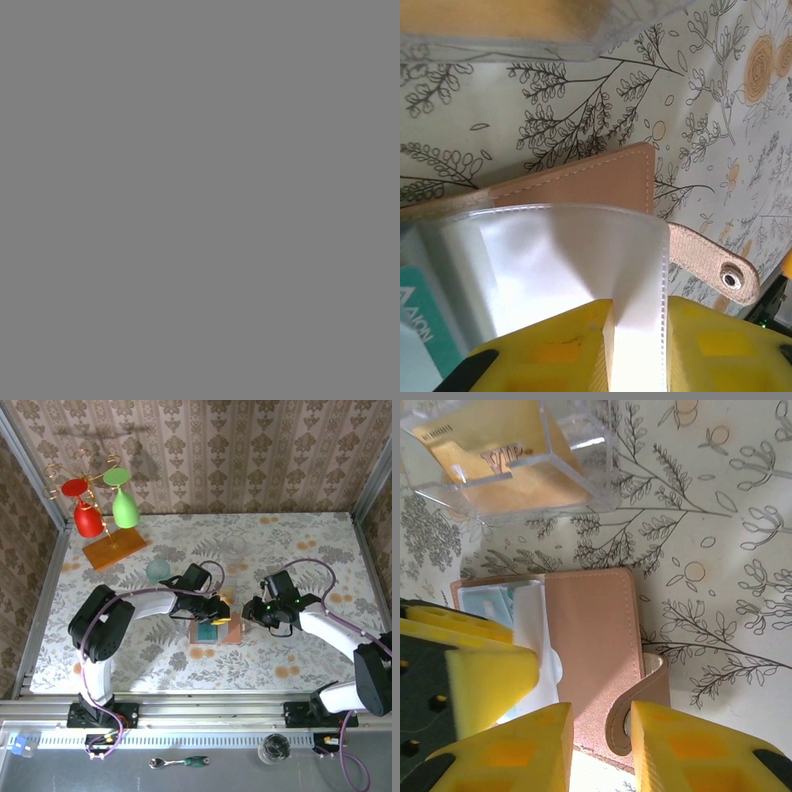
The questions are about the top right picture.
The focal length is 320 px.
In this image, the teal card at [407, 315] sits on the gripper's left.
